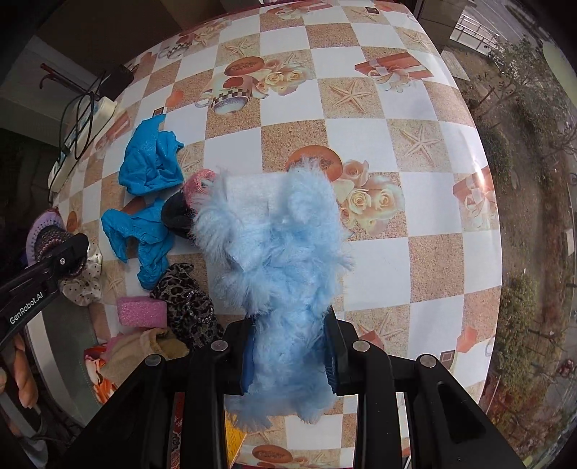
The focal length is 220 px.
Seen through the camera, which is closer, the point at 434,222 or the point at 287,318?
the point at 287,318

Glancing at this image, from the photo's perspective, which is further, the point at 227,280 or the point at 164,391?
the point at 227,280

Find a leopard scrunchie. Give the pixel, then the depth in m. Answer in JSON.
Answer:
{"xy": [188, 296], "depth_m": 0.187}

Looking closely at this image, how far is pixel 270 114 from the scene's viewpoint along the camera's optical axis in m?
0.207

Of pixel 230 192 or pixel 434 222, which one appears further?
pixel 434 222

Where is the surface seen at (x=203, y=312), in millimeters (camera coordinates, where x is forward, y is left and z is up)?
(187, 79, -61)

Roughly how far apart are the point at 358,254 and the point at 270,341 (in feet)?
0.431

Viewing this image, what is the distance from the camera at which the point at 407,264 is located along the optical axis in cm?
18.8

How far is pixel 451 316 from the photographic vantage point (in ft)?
0.584

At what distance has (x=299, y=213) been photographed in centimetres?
8.3

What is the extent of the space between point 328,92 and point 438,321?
26.8 cm

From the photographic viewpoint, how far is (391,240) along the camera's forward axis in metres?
0.191

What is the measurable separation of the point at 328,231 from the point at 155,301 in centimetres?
17.2

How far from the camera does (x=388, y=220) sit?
19.1cm

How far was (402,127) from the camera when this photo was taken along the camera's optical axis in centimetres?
18.8

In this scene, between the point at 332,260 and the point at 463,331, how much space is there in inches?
8.17

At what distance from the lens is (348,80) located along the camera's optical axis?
19.6 cm

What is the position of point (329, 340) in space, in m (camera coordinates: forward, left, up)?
(0.086, -0.016, -0.039)
